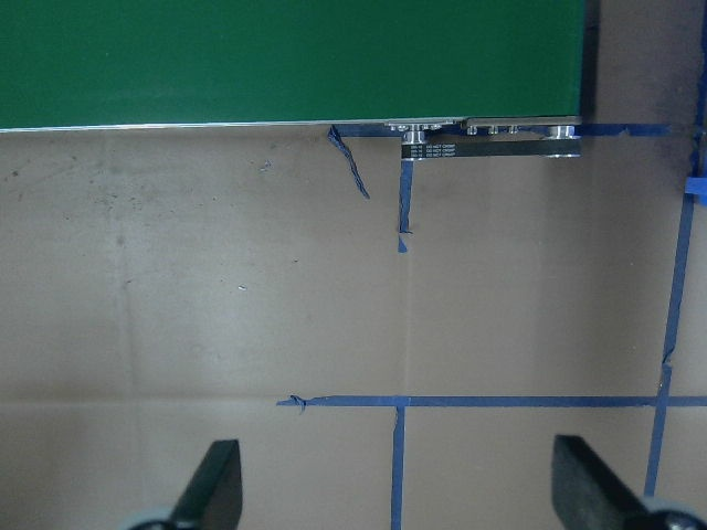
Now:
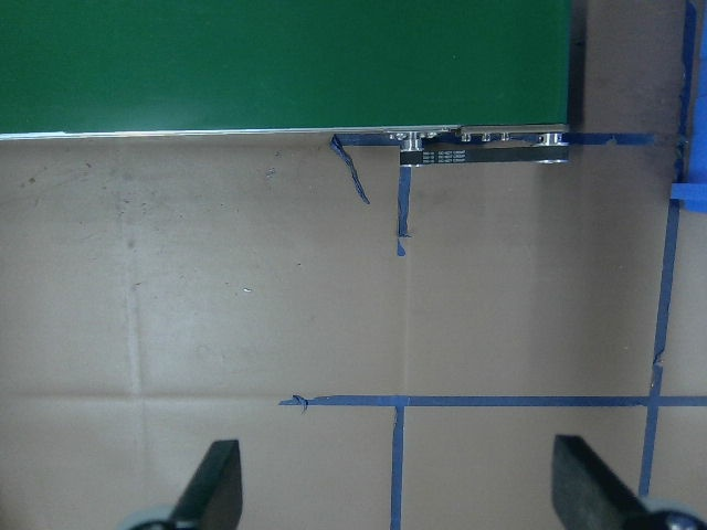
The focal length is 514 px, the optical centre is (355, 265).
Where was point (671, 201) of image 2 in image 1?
[685, 196]
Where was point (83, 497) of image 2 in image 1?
[77, 498]
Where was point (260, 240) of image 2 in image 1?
[255, 236]
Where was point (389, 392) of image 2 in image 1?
[389, 392]
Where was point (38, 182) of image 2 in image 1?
[21, 176]
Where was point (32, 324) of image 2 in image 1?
[20, 323]
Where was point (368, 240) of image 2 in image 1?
[368, 236]
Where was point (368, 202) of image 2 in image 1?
[368, 197]
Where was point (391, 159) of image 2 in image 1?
[392, 151]
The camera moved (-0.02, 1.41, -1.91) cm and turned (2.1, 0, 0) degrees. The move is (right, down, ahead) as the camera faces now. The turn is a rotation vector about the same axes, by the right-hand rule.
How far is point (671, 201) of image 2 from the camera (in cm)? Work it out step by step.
Match in image 1: (685, 196)
Lens distortion: small
Without the rotation = (685, 196) rotated by (-2.1, 0, 0) degrees = (684, 215)
Parallax in y = 215 - 201 = 14 px
Pixels from centre = 215 - 265 = -50 px
Depth = (focal length × move down - pixels from centre × move ahead) / parallax = (514 × 1.41 - (-50) × (-1.91)) / 14 = (724.74 - 95.5) / 14 = 629.24 / 14 = 44.9 cm
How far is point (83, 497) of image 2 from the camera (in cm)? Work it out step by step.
Match in image 1: (77, 498)
Lens distortion: small
Without the rotation = (77, 498) rotated by (-2.1, 0, 0) degrees = (72, 521)
Parallax in y = 521 - 497 = 24 px
Pixels from centre = 521 - 265 = 256 px
Depth = (focal length × move down - pixels from centre × move ahead) / parallax = (514 × 1.41 - 256 × (-1.91)) / 24 = (724.74 - (-488.96)) / 24 = 1213.7 / 24 = 50.6 cm
